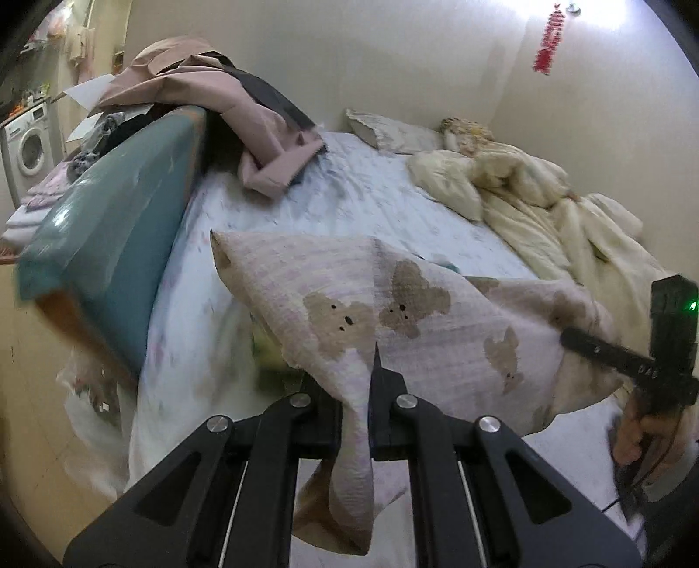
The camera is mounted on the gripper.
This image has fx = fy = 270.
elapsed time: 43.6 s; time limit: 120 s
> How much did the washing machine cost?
I can't tell its price from the photo.
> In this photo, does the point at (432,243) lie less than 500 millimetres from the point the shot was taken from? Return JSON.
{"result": false}
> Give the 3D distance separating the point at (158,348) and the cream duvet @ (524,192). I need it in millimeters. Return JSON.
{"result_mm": 1064}
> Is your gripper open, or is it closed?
It's closed, with the cloth pinched between its fingers.
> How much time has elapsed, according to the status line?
43.6 s
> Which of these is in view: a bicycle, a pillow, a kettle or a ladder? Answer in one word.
Pillow
